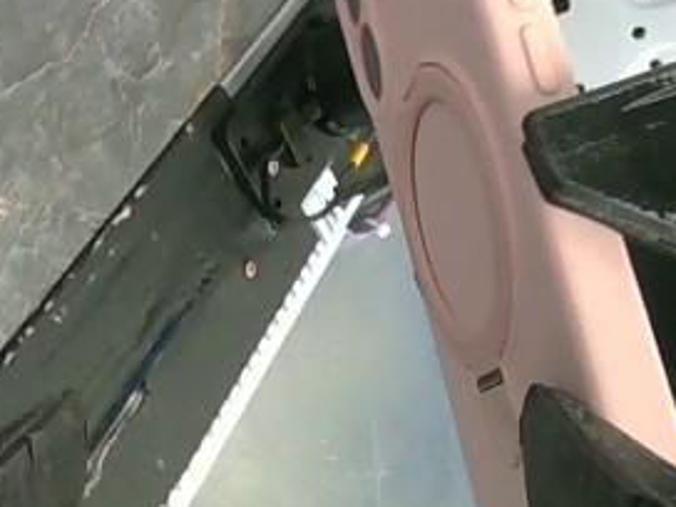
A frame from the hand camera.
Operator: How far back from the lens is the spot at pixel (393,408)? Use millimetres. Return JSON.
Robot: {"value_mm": 624}
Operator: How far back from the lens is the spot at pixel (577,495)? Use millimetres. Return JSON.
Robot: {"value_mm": 120}
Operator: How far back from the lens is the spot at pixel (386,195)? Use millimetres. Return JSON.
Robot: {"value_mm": 621}
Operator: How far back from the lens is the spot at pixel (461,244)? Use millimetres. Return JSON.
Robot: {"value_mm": 175}
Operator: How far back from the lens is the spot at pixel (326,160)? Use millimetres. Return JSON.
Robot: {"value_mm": 556}
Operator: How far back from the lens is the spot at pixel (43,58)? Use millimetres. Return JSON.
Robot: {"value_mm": 400}
